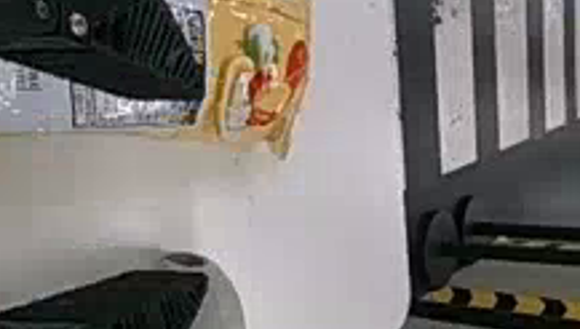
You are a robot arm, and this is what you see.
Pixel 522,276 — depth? Around 2.428 m.
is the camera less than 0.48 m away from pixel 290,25 Yes
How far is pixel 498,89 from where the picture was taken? Approximately 2.904 m.
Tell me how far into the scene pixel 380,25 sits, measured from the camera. Its depth is about 0.539 m.
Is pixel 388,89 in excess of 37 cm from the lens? Yes
